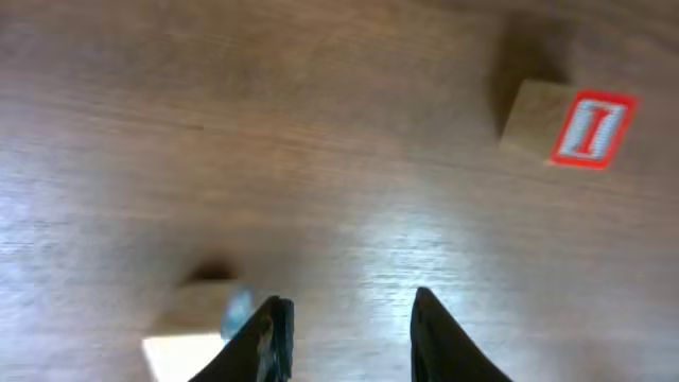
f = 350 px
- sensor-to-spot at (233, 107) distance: 5.2 inches
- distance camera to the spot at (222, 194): 5.7 inches
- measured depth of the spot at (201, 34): 4.7 inches
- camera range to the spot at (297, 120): 5.5 inches
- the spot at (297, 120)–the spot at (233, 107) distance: 1.0 inches
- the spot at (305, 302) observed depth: 6.9 inches
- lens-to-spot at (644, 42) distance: 6.2 inches
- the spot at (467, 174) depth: 6.5 inches
